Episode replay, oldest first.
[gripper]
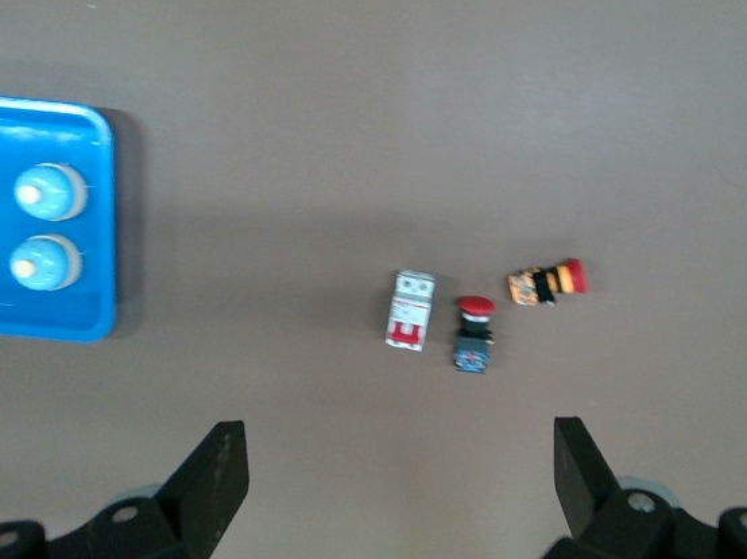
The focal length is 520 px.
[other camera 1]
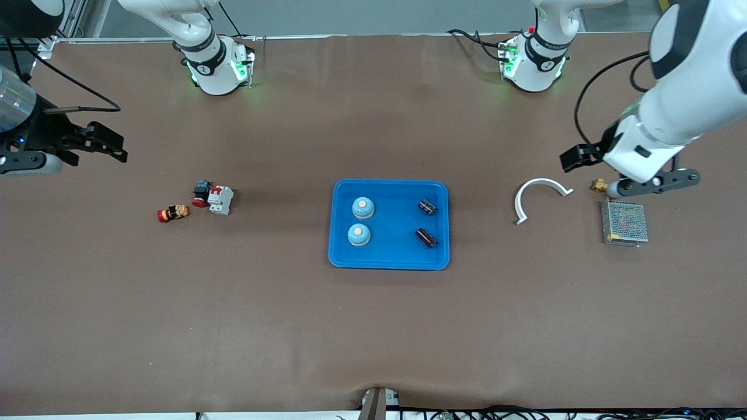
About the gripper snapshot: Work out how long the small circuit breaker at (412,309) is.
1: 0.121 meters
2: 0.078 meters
2

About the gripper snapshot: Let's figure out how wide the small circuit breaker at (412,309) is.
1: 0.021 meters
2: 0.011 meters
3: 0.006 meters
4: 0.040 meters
4

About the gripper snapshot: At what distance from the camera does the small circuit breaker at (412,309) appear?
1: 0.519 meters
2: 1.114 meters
1

